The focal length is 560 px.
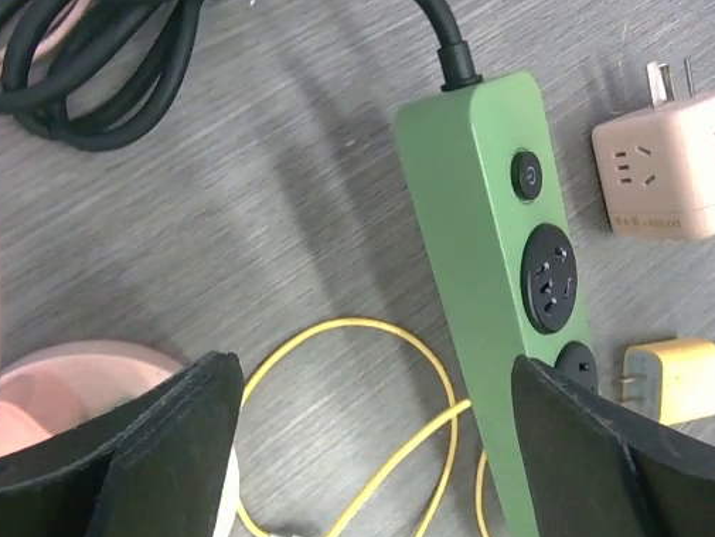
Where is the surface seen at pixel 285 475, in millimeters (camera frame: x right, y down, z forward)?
(-32, 90, 240)

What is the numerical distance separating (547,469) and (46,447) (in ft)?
0.303

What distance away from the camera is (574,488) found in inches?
3.80

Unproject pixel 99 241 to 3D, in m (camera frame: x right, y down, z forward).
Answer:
(-0.095, -0.010, 0.210)

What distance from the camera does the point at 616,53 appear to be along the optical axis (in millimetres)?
275

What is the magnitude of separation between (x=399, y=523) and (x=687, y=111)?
0.733 ft

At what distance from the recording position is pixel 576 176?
27.4 cm

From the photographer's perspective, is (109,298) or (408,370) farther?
(408,370)

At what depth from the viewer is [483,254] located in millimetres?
171

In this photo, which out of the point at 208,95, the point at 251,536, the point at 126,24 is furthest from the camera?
the point at 251,536

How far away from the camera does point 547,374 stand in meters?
0.119

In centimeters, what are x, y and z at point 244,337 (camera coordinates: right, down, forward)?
(-4.6, 2.9, 23.0)

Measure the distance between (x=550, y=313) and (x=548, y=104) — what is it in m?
0.132

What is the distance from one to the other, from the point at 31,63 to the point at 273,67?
83 millimetres

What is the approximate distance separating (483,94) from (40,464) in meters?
0.139

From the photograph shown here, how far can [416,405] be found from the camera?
0.258 m

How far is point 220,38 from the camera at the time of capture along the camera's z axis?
0.217m

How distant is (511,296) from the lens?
17.0 centimetres

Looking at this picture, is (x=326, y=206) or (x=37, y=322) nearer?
(x=37, y=322)

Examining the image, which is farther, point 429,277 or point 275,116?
point 429,277

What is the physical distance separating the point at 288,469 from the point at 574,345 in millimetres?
132

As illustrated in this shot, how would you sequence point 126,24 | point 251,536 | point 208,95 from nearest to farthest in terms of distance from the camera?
point 126,24 < point 208,95 < point 251,536

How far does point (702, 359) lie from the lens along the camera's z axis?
10.96 inches
